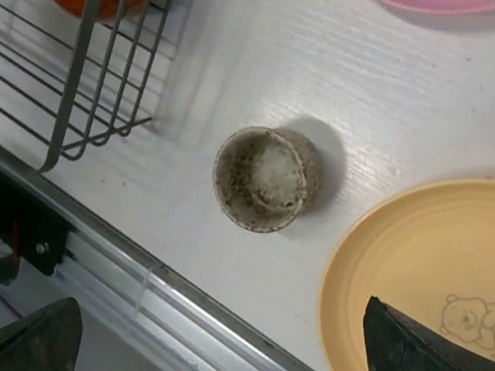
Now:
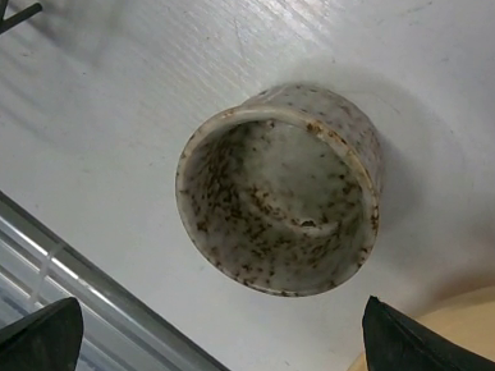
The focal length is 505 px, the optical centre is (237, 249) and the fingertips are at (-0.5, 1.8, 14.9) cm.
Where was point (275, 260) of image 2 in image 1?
[269, 219]
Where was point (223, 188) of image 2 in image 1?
[241, 190]
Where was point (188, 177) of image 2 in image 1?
[219, 174]
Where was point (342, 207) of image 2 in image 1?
[303, 189]
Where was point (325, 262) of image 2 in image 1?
[290, 216]
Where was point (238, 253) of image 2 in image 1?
[249, 217]
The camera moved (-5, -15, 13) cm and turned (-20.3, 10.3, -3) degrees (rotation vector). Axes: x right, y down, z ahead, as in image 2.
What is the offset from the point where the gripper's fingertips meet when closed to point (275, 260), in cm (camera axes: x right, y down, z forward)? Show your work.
In image 1: (269, 219)
Lens distortion: small
Corrected for the turn = (269, 219) rotated by (20.3, -10.3, 3) degrees = (182, 26)
Disparity in y = 26 - 260 = -234 px
Pixels from centre = 26 - 249 = -223 px
Depth = (focal length * move down - pixels from centre * move ahead) / disparity = (505 * (-15) - (-223) * 13) / (-234) = (-7575 - (-2899)) / (-234) = -4676 / (-234) = 20.0 cm
Right of the camera = (x - centre x) * depth / focal length = (275 - 237) * 20.0 / 505 = 1.5 cm
Down from the camera = (y - centre y) * depth / focal length = (260 - 249) * 20.0 / 505 = 0.4 cm
From the fingertips = (right, down, depth) - fingertips = (1.5, 0.4, 20.0) - (-0.5, 1.8, 14.9) = (2.0, -1.4, 5.1) cm
Between the fingers? no
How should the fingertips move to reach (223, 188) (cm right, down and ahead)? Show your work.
In image 1: (241, 190)
Lens distortion: small
Corrected for the turn = (241, 190) rotated by (20.3, -10.3, 3) degrees = (152, -13)
Disparity in y = -13 - 188 = -201 px
Pixels from centre = -13 - 249 = -262 px
Depth = (focal length * move down - pixels from centre * move ahead) / disparity = (505 * (-15) - (-262) * 13) / (-201) = (-7575 - (-3406)) / (-201) = -4169 / (-201) = 20.7 cm
Right of the camera = (x - centre x) * depth / focal length = (223 - 237) * 20.7 / 505 = -0.6 cm
Down from the camera = (y - centre y) * depth / focal length = (188 - 249) * 20.7 / 505 = -2.5 cm
From the fingertips = (right, down, depth) - fingertips = (-0.6, -2.5, 20.7) - (-0.5, 1.8, 14.9) = (-0.1, -4.3, 5.8) cm
Between the fingers? no
